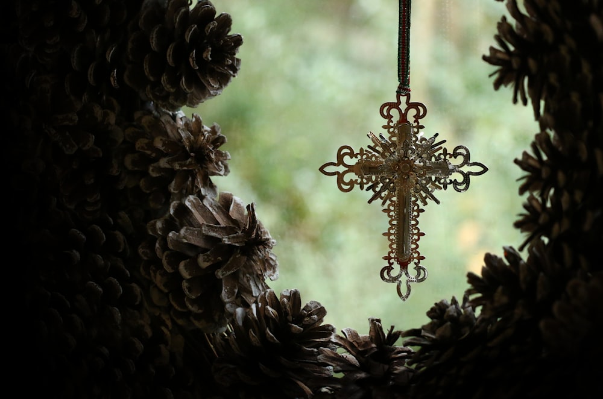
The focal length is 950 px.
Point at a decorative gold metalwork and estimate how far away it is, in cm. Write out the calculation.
Pixel: (403, 182)
Edges: (403, 95), (404, 299)
Apparent size = √((404 − 403)² + (299 − 95)²) = 204 px
True size ≈ 10.0 cm
Distance from the camera = focal length × true size ÷ apparent size = 950 × 10.0 ÷ 204 = 46.6 cm
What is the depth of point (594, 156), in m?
0.367
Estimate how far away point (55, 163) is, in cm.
45.5
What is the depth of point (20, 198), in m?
0.466
